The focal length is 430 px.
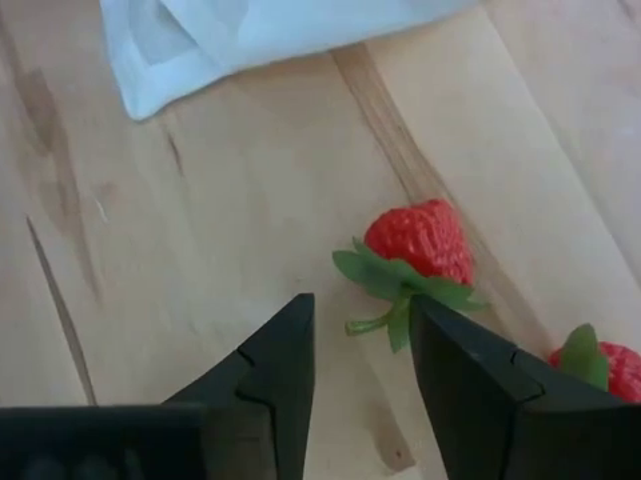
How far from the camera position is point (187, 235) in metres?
0.144

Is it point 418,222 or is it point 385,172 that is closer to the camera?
point 418,222

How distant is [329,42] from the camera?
13.1 centimetres

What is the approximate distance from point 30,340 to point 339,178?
0.374 feet

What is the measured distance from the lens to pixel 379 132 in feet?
0.474

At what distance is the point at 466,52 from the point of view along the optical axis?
146 millimetres

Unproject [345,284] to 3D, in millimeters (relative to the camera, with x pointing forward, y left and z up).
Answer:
(140, -8, -14)

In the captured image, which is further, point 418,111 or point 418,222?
point 418,111

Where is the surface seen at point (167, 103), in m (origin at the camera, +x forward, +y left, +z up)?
(0.150, 0.052, 0.047)

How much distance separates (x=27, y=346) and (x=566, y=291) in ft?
0.571

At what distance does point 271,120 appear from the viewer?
147mm

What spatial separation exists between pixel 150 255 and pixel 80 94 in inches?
2.50

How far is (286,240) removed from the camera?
142 millimetres

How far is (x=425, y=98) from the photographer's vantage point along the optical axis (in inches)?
5.70

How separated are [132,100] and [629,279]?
17.3 cm

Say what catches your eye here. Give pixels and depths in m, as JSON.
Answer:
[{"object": "strawberry", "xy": [421, 243], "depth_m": 0.121}, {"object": "table", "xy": [174, 240], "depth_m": 0.144}]

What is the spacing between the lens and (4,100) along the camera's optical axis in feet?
0.511
